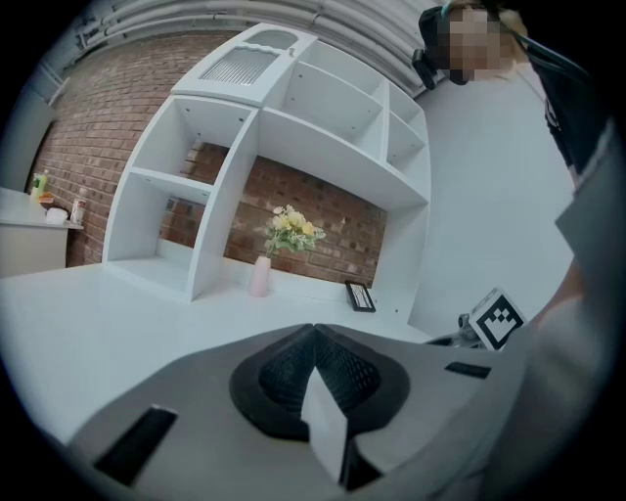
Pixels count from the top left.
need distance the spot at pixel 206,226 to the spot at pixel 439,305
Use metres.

1.048 metres

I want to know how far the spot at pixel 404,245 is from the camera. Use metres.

0.589 metres

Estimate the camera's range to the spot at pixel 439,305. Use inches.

24.7 inches

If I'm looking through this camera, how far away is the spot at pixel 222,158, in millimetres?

523 millimetres

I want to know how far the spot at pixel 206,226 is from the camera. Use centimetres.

27.0 centimetres

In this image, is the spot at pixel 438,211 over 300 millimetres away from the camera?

yes

